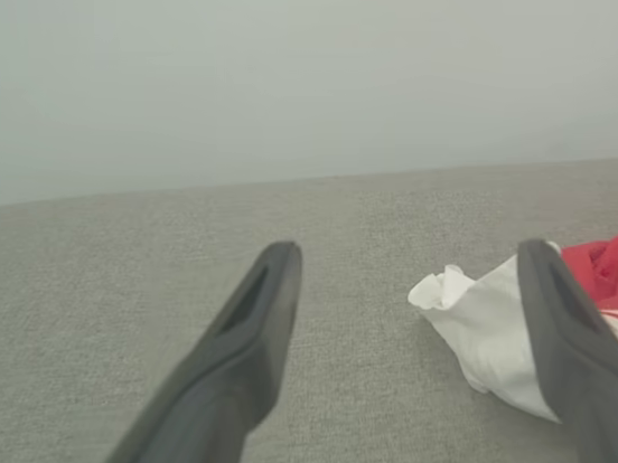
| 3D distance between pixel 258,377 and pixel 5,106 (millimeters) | 620 |
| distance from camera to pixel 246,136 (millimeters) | 611 |
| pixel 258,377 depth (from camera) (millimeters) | 85 |
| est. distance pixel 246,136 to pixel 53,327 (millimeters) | 335 |
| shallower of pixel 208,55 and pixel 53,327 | pixel 53,327 |
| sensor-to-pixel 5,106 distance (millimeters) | 611 |
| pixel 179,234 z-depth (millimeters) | 396 |
